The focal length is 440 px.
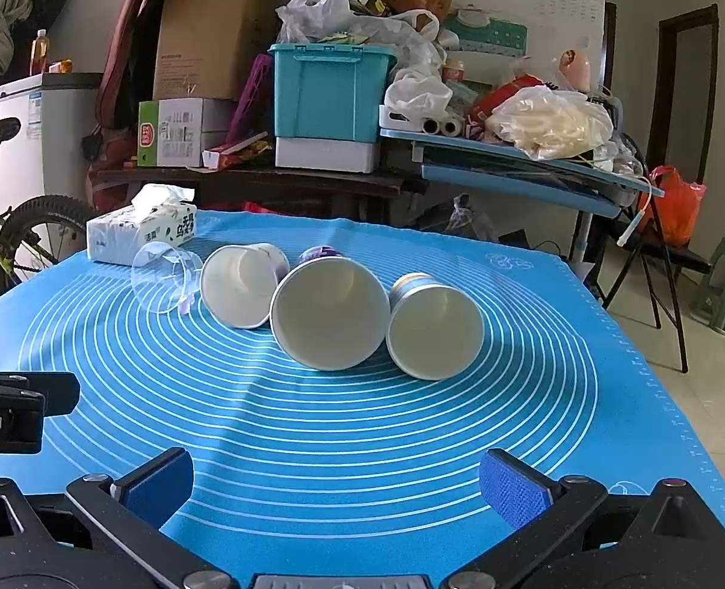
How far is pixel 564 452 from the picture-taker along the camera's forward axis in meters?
0.243

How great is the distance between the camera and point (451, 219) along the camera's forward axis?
3.475ft

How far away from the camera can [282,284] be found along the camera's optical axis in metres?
0.284

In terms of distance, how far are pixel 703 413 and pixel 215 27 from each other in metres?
1.869

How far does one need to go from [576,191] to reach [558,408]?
952mm

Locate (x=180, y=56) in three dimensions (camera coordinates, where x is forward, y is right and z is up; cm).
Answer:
(110.6, -51.1, 71.0)

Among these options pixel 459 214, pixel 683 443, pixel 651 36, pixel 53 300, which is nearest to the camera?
pixel 683 443

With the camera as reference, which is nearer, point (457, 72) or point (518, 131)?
point (518, 131)

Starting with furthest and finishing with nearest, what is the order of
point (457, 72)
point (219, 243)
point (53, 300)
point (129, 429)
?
point (457, 72) > point (219, 243) > point (53, 300) > point (129, 429)

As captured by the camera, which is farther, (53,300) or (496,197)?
(496,197)

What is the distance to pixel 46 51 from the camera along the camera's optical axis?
104.4 centimetres

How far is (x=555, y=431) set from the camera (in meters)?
0.261

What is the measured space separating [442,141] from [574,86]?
1.963 ft

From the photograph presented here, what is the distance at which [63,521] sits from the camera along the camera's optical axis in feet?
0.220

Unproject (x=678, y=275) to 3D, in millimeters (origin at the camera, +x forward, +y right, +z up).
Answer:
(2243, 1915, 176)

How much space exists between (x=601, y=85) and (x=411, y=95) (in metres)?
0.871

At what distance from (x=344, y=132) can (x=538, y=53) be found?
0.795 m

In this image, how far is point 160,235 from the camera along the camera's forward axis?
48.3 centimetres

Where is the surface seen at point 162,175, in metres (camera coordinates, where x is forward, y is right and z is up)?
(1.174, -0.563, 0.354)

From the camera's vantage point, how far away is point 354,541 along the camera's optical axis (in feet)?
0.573

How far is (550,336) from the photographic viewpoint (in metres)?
0.392

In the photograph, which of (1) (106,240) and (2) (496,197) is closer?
(1) (106,240)

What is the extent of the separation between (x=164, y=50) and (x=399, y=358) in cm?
127.4
